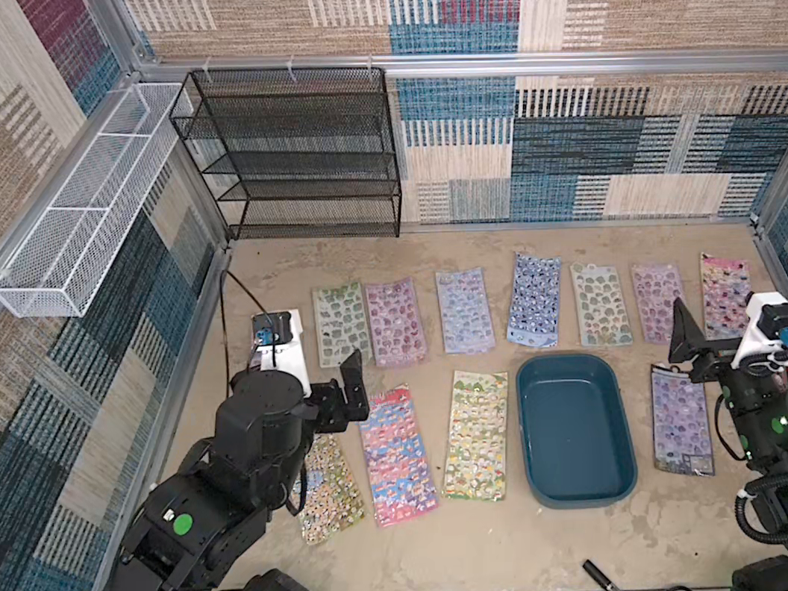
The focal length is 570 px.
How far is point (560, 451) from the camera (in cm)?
90.6
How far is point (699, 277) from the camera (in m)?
1.129
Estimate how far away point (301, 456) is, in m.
0.543
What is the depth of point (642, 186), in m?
1.212
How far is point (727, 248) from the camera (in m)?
1.205
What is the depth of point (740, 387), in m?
0.641
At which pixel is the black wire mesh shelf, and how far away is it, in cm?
(281, 151), 112.0 cm
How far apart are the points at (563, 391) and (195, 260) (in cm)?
79.2
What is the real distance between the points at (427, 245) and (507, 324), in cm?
26.9
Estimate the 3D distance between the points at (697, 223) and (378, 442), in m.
0.835
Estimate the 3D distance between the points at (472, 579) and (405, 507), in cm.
14.2
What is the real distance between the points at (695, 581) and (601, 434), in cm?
23.9
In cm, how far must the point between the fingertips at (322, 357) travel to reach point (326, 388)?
11.1
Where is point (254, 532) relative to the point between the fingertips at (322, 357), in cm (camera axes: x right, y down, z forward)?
-0.1, 11.8, -21.4
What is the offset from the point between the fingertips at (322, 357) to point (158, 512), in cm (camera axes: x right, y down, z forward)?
-6.7, 9.1, -23.8
